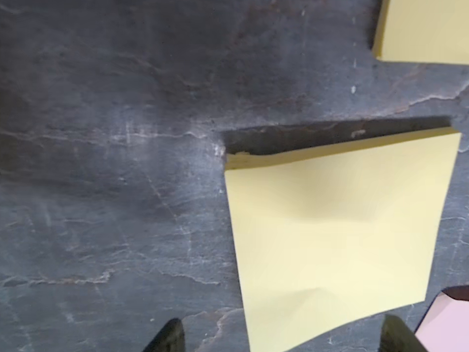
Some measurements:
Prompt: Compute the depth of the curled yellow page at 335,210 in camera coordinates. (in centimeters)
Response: 11.0

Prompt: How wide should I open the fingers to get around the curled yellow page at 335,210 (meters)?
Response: 0.075

